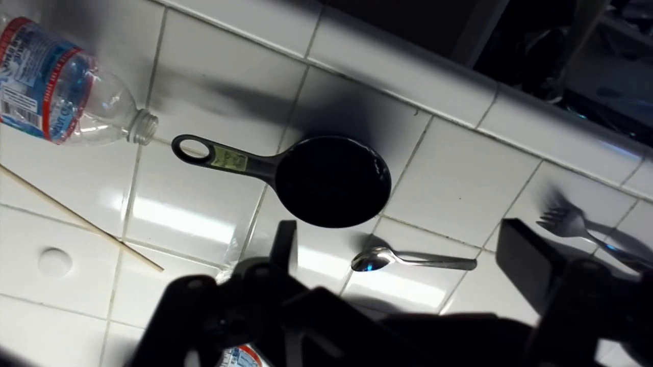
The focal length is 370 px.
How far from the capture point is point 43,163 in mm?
333

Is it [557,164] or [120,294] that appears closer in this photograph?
[557,164]

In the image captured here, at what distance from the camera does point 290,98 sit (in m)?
0.309

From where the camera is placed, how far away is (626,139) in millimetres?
338

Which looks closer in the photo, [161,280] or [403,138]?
[403,138]

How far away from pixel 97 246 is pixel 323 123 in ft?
0.845

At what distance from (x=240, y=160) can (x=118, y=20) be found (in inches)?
5.48

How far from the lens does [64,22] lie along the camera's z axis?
0.932ft

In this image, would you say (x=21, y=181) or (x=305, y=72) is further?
(x=21, y=181)

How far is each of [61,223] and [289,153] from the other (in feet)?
0.802

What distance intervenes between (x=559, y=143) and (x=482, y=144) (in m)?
0.067

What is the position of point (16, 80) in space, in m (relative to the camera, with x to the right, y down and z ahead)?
(-0.199, -0.068, 0.239)

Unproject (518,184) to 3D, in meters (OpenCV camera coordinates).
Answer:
(0.173, -0.002, 0.343)

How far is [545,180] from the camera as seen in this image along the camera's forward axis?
1.121 feet

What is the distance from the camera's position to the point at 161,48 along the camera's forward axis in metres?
0.292

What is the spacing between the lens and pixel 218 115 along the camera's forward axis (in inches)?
12.40

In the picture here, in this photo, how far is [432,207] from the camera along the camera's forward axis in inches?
13.94
